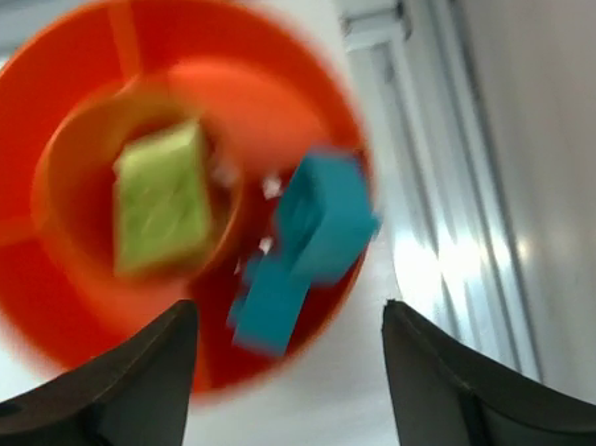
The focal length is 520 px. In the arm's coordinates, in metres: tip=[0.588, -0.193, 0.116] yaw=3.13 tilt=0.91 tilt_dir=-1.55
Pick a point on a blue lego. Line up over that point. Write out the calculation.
Blue lego: at (325, 219)
Where the gripper would land: (291, 306)
Offset right in the image ≈ 0.011 m
Offset up in the image ≈ 0.026 m
Image right, in the arm's axes = (cos(yaw), sin(yaw)) = (cos(3.13), sin(3.13)) = (-1.000, 0.012)
Image up, in the arm's axes = (-sin(yaw), cos(yaw)) = (-0.012, -1.000)
Move = offset right · image right + offset up · image up = 0.011 · (-1.000, 0.012) + 0.026 · (-0.012, -1.000) = (-0.011, -0.026) m
Target = tip + move = (0.588, -0.193) + (-0.011, -0.026) = (0.577, -0.219) m
Length of the move = √((-0.011)² + (-0.026)²) = 0.028 m
Lined up before the move (within 0.02 m)? 0.028 ≥ 0.02, so no
